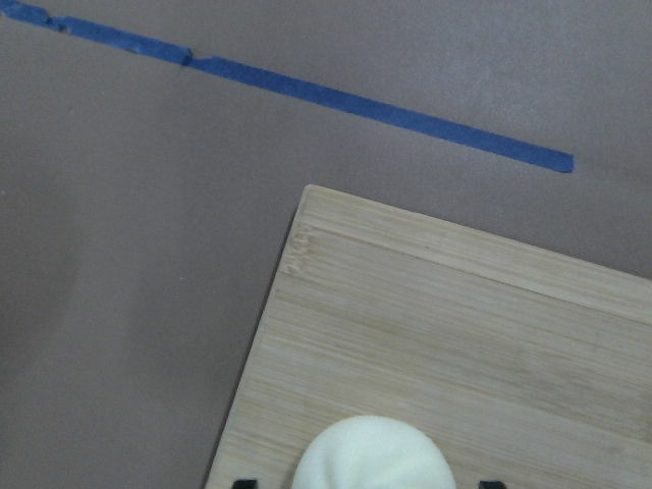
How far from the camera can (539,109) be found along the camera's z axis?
0.760 feet

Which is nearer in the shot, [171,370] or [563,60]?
[171,370]

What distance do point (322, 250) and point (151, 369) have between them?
0.093 meters

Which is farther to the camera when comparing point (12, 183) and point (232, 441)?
point (12, 183)

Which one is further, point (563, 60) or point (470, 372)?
point (563, 60)

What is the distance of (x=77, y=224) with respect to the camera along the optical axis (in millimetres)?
221

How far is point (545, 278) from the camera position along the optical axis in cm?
20.1

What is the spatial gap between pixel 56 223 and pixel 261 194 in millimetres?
97

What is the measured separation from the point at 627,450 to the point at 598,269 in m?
0.073

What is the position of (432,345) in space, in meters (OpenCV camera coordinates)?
(0.044, 0.043, 0.195)

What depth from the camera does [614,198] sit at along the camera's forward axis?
22.3 cm

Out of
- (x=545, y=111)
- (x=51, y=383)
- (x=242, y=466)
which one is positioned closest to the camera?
(x=242, y=466)

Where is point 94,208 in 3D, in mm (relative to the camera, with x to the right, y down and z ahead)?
(-110, -16, 222)

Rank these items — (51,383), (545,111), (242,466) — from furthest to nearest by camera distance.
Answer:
(545,111) → (51,383) → (242,466)

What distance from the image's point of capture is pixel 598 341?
19.5cm

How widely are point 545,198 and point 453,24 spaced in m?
0.100

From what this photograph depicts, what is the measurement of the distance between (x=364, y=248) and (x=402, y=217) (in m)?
0.022

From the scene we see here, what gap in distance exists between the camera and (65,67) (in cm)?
23.6

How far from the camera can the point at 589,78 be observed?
0.235 metres

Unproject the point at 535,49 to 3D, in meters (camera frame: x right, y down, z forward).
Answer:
(0.105, -0.098, 0.238)

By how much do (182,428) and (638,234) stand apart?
225mm

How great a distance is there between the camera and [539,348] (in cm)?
19.5

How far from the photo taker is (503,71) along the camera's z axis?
0.235 meters
